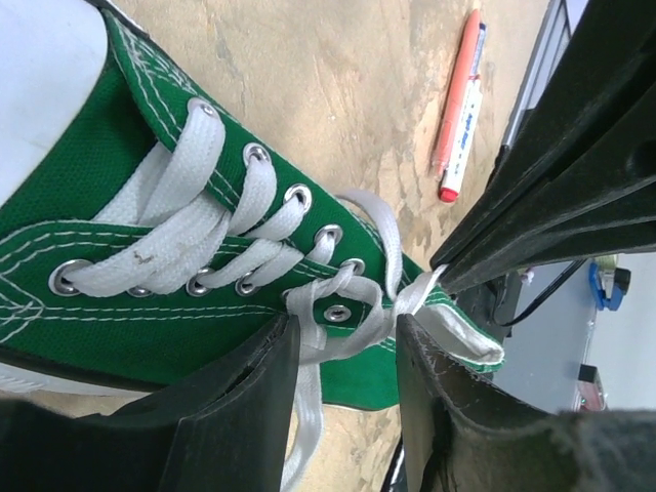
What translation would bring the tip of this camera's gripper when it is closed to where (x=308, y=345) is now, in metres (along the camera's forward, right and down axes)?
(0.006, -0.013, 0.008)

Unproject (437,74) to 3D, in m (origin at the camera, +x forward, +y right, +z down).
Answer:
(0.298, 0.075, -0.118)

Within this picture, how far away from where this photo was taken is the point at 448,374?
0.089 m

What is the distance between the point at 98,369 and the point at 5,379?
0.018 metres

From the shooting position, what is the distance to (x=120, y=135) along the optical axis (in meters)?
0.103

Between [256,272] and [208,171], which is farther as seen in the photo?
[256,272]

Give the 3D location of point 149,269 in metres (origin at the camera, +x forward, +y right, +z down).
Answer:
(0.106, -0.041, 0.005)

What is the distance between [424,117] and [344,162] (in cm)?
9.1

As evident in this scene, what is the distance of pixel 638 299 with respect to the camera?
2.390 meters

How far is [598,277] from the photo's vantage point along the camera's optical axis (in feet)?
2.447

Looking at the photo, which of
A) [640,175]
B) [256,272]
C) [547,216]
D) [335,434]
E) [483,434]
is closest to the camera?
[483,434]

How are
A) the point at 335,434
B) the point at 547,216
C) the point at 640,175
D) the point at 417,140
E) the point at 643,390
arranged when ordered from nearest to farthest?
the point at 640,175 < the point at 547,216 < the point at 335,434 < the point at 417,140 < the point at 643,390

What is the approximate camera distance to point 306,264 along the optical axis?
142 mm

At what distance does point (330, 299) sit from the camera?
5.98 inches

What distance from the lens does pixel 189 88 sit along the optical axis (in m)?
0.116

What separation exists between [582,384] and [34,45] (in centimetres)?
83.9

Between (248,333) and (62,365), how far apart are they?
5.5 centimetres

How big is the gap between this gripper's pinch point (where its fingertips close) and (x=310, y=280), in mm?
19

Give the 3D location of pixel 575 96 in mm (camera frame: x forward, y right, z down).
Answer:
(106, 63, -38)

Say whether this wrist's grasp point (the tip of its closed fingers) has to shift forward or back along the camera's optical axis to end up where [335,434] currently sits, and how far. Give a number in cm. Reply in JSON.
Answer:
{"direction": "forward", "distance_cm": 8.7}

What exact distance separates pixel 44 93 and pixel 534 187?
0.119 meters

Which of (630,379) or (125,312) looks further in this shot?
(630,379)

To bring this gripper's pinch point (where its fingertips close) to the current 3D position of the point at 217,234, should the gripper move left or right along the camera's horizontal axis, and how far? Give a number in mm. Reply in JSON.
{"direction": "left", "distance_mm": 35}

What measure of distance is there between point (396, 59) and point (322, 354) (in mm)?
186

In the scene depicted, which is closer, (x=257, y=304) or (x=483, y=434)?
(x=483, y=434)

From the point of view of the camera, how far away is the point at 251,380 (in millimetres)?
89

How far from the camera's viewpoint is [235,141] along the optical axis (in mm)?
116
